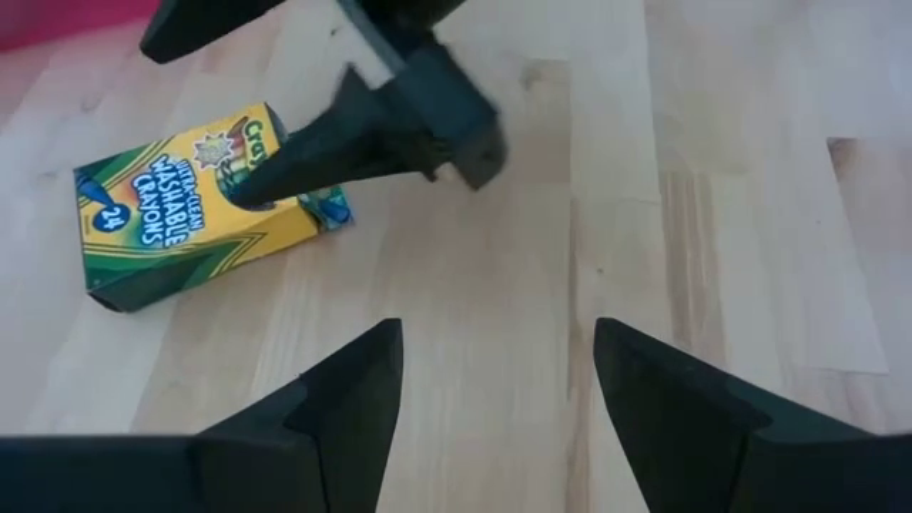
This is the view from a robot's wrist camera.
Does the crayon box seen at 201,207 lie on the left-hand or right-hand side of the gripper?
Left, no doubt.
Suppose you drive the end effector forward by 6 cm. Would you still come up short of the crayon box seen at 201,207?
Yes.
